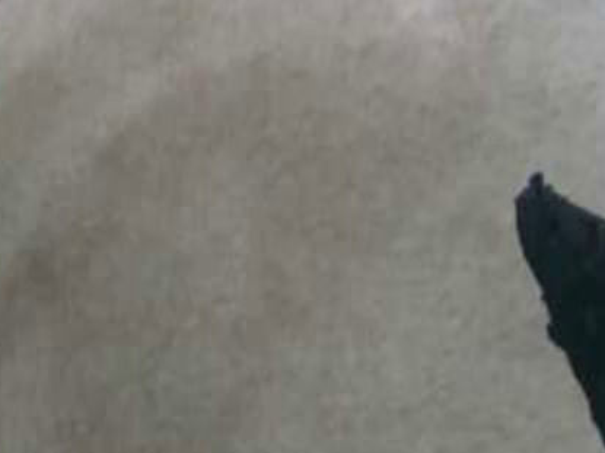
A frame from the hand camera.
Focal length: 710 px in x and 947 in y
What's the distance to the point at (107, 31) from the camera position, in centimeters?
65.6 centimeters.

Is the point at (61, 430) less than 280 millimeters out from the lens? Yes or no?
No.

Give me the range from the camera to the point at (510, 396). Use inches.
16.9 inches.

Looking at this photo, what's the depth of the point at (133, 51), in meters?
0.633 meters.

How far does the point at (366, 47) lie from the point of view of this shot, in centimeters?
60.6 centimeters.

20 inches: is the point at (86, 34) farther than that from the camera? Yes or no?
Yes.

